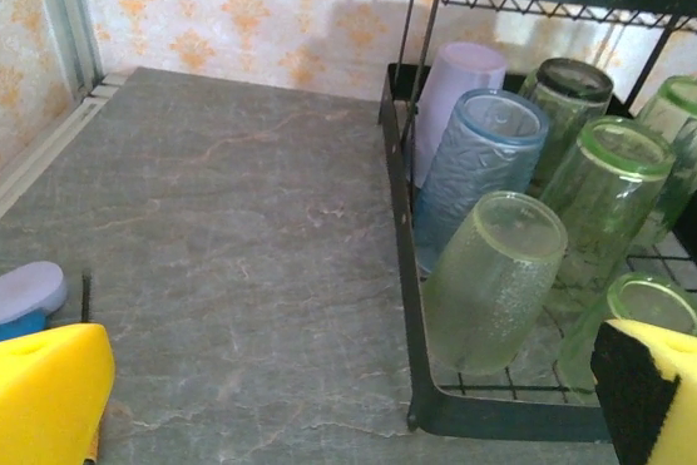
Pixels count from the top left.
hand lined up w/ the light blue cup near (x=482, y=158) to within 5 centimetres? (Y/N)
Answer: N
Approach-axis distance from fingertips to the green cups near (x=498, y=277), please. [centimetres]
Answer: 16.5 centimetres
Along the gripper's forward direction, how far do the fingertips have left to the small blue-purple cylinder near (x=20, y=293) in centimetres?
Answer: 20.3 centimetres
Does the end effector have to travel left to line up with the dark grey cup near (x=569, y=95)? (Y/N)
Answer: N
What is the depth gap between the gripper fingertips and the light blue cup near (x=482, y=158), along the approach direction only in centimetres?
Answer: 23.3 centimetres
